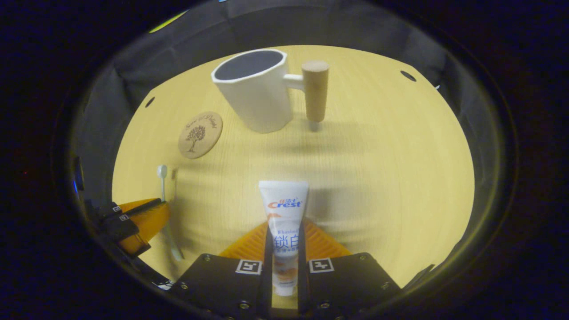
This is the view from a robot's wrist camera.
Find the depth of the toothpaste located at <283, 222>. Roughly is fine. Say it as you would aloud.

twelve centimetres

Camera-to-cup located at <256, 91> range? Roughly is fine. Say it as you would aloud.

eleven centimetres

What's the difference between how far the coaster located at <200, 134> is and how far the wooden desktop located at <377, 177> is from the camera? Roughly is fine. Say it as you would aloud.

five centimetres

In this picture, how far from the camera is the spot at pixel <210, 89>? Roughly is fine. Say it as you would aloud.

twenty-five centimetres

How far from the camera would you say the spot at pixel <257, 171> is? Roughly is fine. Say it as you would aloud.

eighteen centimetres

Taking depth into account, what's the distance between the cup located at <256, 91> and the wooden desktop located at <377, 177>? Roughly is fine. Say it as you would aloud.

eighteen centimetres

